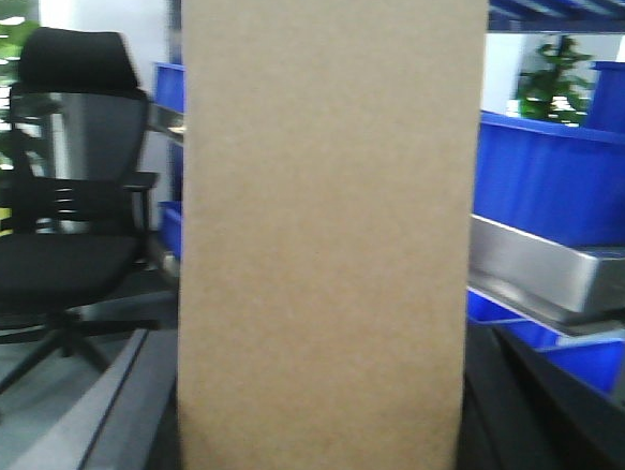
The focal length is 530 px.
The distance from the camera to the plain tan cardboard box at pixel column 328, row 236 is 8.7 centimetres.
Between pixel column 464, row 128 and pixel column 131, row 71, the object deeper in the scene is pixel column 131, row 71.
The z-distance from the camera to pixel column 14, row 199 is 199.1 centimetres.
How much farther pixel column 580, row 192 is than pixel column 281, row 86 from the camera: 68.1 centimetres.
Measured from the camera, pixel column 12, row 279 is 161.1 centimetres away.
The camera depth at pixel column 433, row 404 is 8.9 centimetres.
